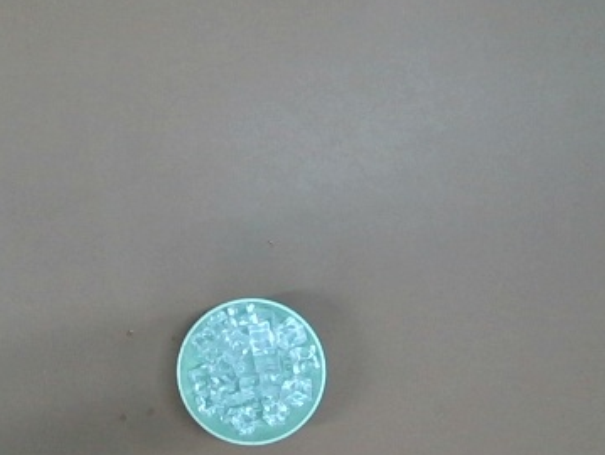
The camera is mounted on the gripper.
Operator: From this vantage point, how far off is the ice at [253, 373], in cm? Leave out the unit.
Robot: 59.8
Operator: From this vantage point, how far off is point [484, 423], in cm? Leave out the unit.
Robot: 64.9
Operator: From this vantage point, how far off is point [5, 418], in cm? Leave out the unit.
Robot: 62.4
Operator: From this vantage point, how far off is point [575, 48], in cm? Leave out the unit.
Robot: 64.6
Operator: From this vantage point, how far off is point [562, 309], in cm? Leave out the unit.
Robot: 65.1
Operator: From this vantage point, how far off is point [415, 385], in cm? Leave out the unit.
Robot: 64.4
